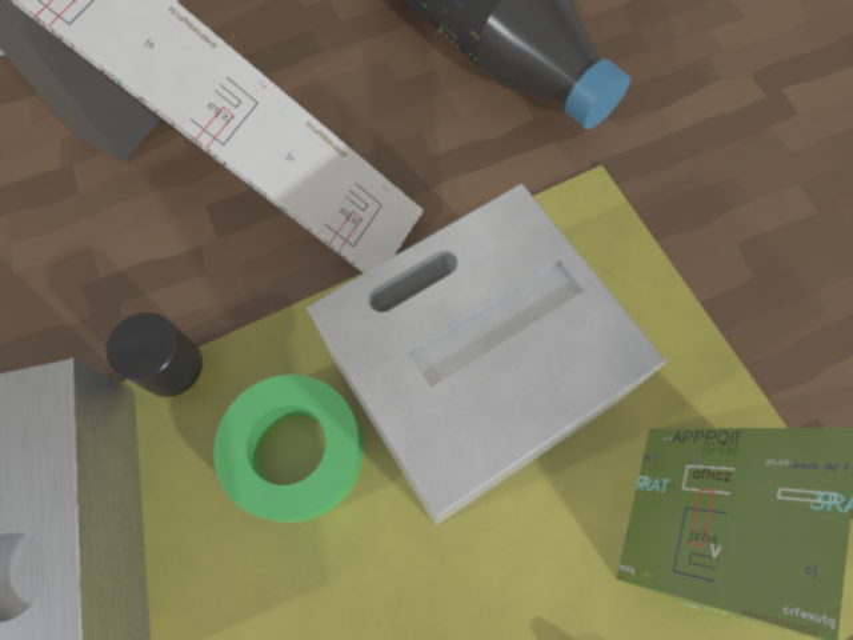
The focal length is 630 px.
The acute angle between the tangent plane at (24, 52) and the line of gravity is 0 deg.
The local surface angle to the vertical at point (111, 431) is 0 deg.
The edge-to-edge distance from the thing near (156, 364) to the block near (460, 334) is 2.3 inches.
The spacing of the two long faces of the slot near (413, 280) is 0.4 inches.
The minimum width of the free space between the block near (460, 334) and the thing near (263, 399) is 0.2 inches.
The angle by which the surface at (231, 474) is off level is 0 deg.
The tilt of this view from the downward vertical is 20 deg.
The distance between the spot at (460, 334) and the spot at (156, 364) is 4.9 inches.
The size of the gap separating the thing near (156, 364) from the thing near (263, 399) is 1.1 inches.
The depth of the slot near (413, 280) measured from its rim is 0.8 inches.
